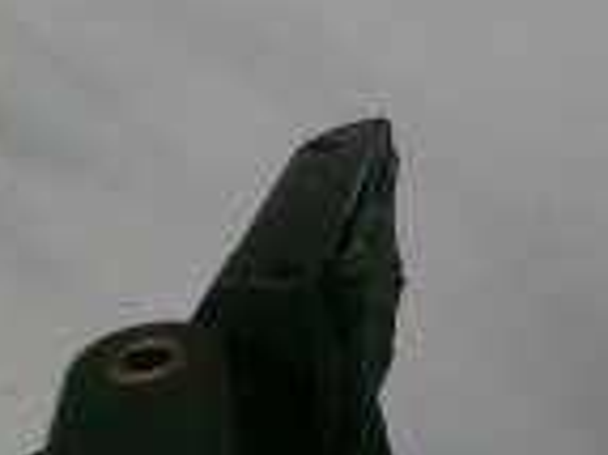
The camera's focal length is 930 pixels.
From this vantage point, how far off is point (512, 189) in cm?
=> 20.2 cm
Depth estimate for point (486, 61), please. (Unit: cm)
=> 22.1 cm
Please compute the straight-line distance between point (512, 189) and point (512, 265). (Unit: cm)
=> 1.9 cm
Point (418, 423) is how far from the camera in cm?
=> 18.3 cm
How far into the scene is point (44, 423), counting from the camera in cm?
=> 20.2 cm
